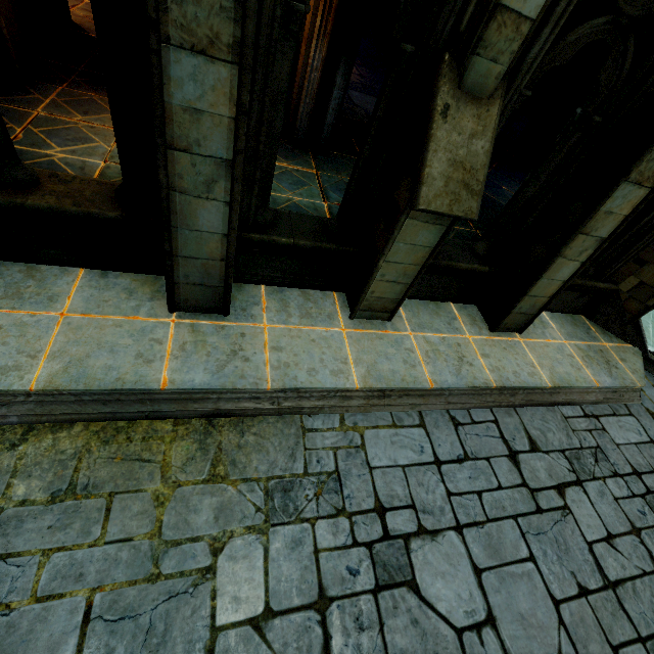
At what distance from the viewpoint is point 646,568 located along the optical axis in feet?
13.2

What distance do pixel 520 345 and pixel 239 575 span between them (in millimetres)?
5316

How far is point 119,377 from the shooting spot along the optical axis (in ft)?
11.1

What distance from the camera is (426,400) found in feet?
15.1

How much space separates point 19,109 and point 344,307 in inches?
223

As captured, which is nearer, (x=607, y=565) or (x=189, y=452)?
(x=189, y=452)

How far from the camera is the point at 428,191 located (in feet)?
10.7

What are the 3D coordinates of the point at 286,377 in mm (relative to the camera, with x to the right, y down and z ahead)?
(-487, 611, 3949)

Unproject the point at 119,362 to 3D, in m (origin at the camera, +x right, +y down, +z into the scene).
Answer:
(-2.22, 0.38, 3.48)

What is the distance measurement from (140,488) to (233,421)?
1050 mm

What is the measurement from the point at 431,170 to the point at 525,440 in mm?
4009

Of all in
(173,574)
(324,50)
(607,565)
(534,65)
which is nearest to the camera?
(173,574)

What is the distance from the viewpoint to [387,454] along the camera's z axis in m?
4.02

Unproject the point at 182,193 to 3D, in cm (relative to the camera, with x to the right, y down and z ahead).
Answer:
(-138, -127, 312)

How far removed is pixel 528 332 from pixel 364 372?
3.64 metres

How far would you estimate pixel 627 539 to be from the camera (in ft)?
13.8

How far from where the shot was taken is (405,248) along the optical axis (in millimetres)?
4000

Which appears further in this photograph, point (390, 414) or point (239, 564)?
point (390, 414)

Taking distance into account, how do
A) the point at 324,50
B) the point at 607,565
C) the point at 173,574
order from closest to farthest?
1. the point at 173,574
2. the point at 607,565
3. the point at 324,50

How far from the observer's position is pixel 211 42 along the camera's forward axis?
2.41 meters

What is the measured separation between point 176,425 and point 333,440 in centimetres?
178

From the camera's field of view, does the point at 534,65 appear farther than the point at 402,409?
No

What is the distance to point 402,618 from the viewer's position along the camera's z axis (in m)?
3.03
